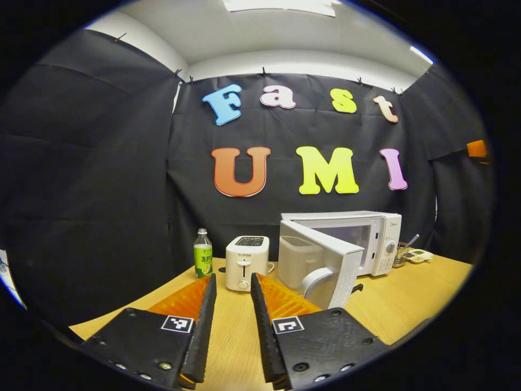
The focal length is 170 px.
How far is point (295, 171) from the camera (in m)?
0.839
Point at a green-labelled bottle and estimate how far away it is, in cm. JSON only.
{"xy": [202, 253], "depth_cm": 48.9}
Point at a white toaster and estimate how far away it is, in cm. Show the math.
Location: (247, 255)
Endpoints: (225, 262), (268, 265)
Size in pixels = sqrt((268 - 225)^2 + (265 - 262)^2) = 43 px
Actual size ≈ 11.6 cm
Distance from the camera = focal length * actual size / size in pixels = 170 * 11.6 / 43 = 45.9 cm
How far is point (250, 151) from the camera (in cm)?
87.3
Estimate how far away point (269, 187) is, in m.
0.845
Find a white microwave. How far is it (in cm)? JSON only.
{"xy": [366, 231], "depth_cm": 42.8}
